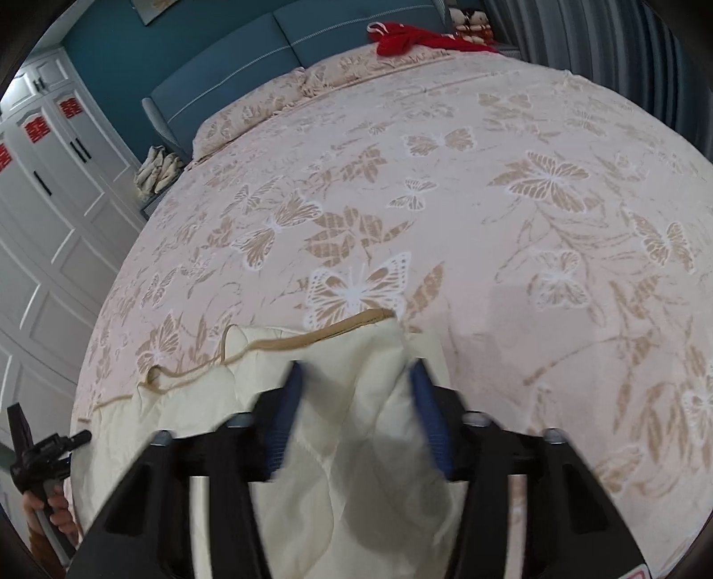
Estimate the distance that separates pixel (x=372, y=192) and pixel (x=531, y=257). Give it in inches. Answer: around 8.8 inches
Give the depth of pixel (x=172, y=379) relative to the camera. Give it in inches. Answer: around 11.4 inches
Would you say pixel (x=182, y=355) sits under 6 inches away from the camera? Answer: no
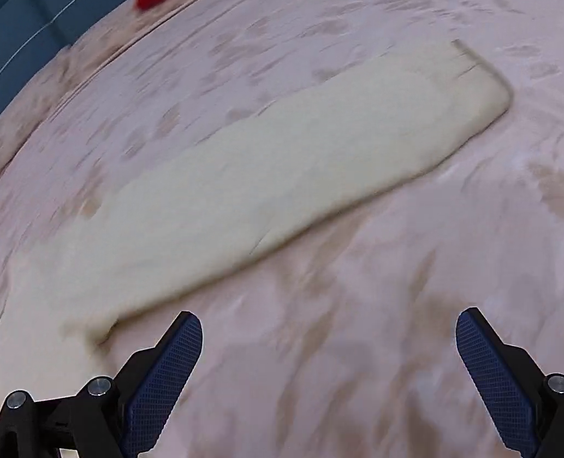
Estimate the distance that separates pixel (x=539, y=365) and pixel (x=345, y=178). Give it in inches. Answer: around 7.2 inches
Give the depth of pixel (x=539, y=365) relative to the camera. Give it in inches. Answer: around 5.0 inches
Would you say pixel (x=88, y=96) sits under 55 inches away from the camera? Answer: yes
